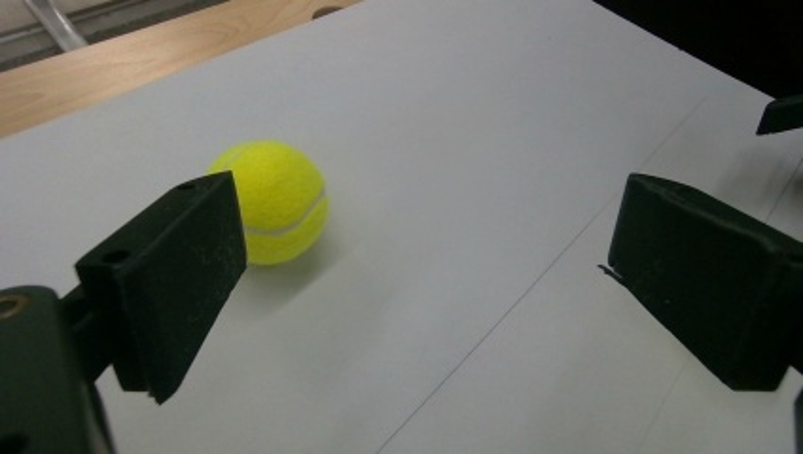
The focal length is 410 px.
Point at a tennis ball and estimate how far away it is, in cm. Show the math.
Pixel: (279, 184)
Edges: (252, 142), (300, 253)
Apparent span = √((300 - 252)² + (253 - 142)²) = 121 px
True span ≈ 6.1 cm
Depth = focal length · true span / apparent span = 410 · 6.1 / 121 = 20.7 cm
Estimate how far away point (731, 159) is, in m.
0.350
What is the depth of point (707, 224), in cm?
7.1
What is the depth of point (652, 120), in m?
0.366
